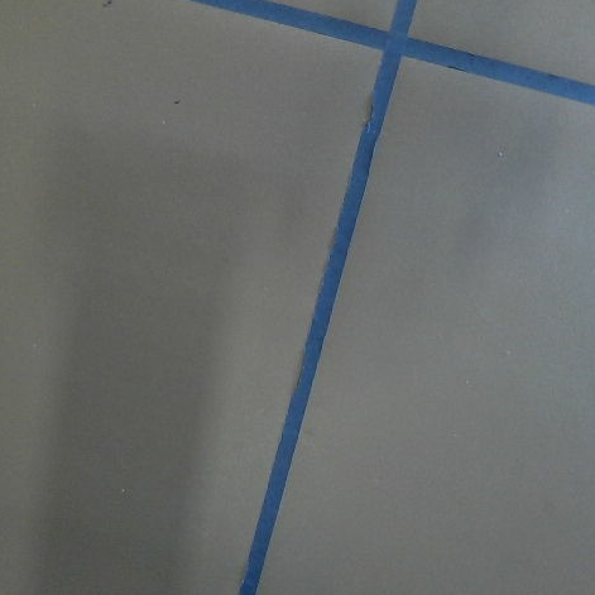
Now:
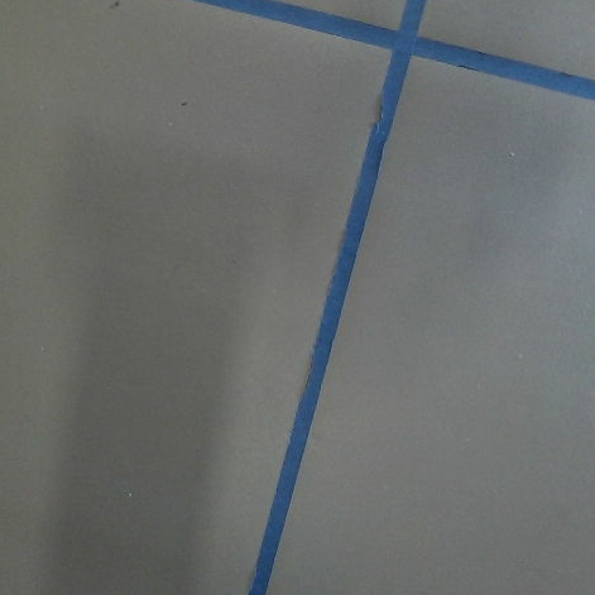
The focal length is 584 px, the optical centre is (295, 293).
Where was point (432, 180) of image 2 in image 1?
[422, 178]
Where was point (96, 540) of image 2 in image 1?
[88, 536]
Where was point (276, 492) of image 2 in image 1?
[267, 487]
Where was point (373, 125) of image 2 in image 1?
[364, 125]
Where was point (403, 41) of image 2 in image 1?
[394, 41]
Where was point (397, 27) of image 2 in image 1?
[387, 27]
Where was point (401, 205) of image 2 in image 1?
[391, 203]
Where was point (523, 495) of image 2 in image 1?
[511, 489]
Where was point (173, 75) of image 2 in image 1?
[166, 73]
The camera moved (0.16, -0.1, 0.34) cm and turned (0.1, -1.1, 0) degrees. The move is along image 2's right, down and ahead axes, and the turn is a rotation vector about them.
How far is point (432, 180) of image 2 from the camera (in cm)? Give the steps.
In image 1: (422, 178)
Lens distortion: small
Without the rotation = (422, 178) rotated by (-0.1, 1.1, 0) degrees = (434, 179)
Parallax in x = 434 − 432 = 2 px, too small to triangulate
Depth by eye ≈ 32.0 cm
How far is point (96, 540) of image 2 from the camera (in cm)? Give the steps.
In image 1: (88, 536)
Lens distortion: small
Without the rotation = (88, 536) rotated by (-0.1, 1.1, 0) degrees = (100, 536)
Parallax in x = 100 − 96 = 4 px, too small to triangulate
Depth by eye ≈ 35.2 cm
